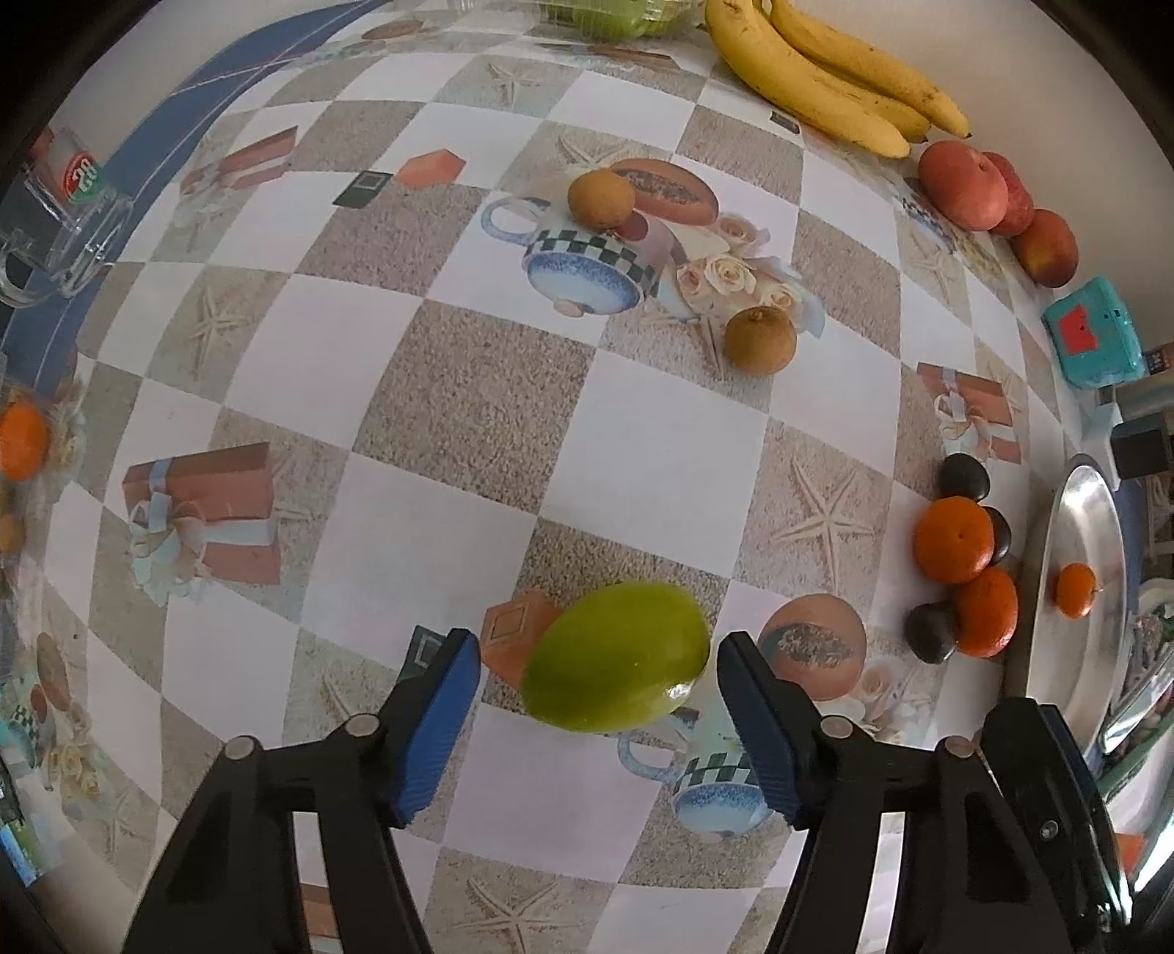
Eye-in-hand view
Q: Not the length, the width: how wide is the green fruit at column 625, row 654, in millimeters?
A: 52 millimeters
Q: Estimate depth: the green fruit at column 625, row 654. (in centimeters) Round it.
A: 11 centimeters
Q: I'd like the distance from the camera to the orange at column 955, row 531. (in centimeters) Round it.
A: 14 centimeters
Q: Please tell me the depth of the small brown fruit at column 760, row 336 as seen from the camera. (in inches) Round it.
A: 5 inches
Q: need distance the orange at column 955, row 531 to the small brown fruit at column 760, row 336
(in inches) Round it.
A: 4 inches
